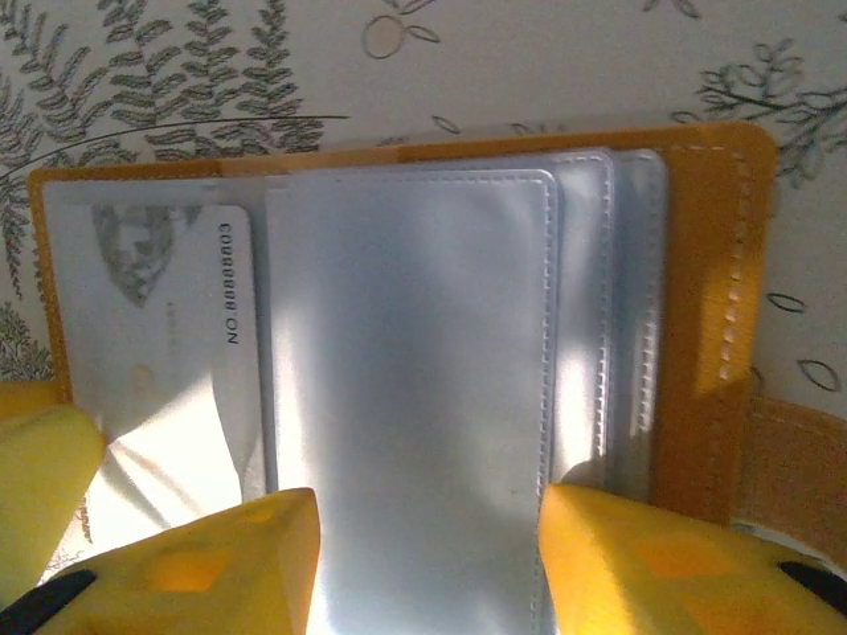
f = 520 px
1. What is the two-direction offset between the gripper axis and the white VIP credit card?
Left 0.062 m and up 0.031 m.
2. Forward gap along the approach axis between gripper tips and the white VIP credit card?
0.039 m.
